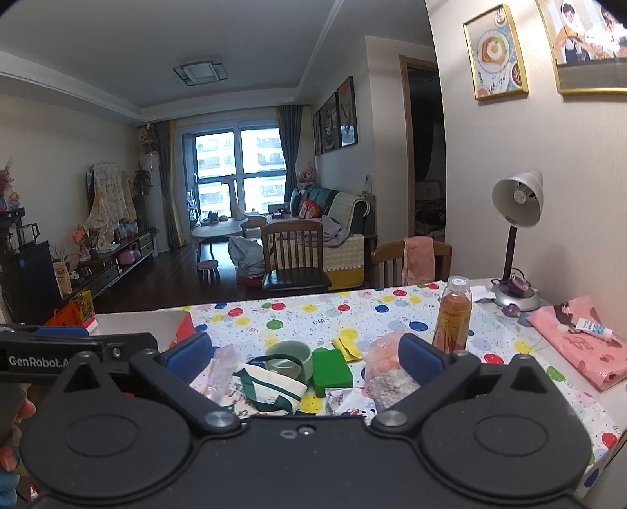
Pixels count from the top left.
Relative to the camera, the spot at 227,152 sits at a depth of 4.85 meters.
Checking the spot at 71,270 against the spot at 235,445, the farther from the camera turns out to be the spot at 71,270.
Of the spot at 224,55 and the spot at 103,162, nearest the camera position is the spot at 224,55.
The spot at 421,192 and the spot at 133,62 differ in depth, and the closer of them is the spot at 133,62.
The straight-line distance between the spot at 71,270 and the spot at 133,62 is 2.31 meters.
Taking depth into account, the spot at 235,445 and the spot at 227,152 are 5.43 meters apart.
